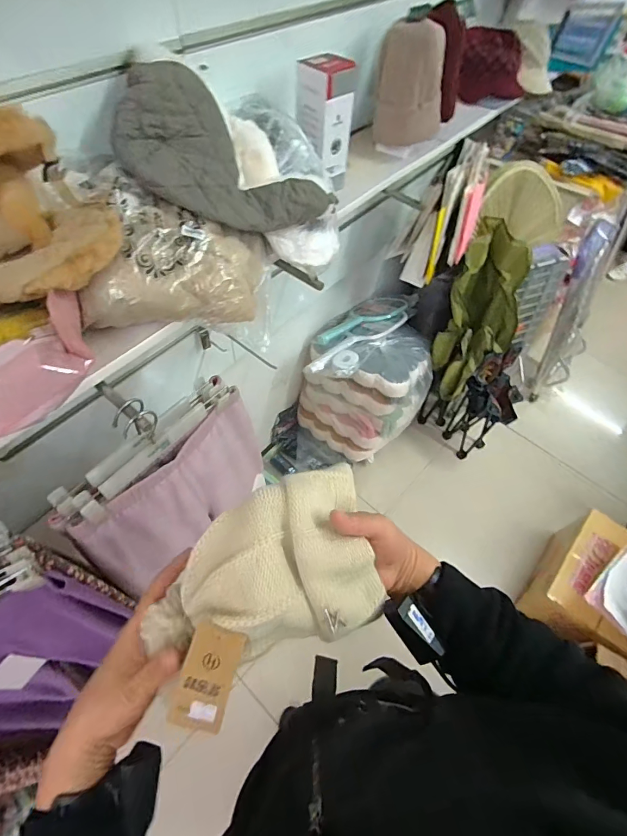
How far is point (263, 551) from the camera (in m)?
0.342
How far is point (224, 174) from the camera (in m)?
0.586
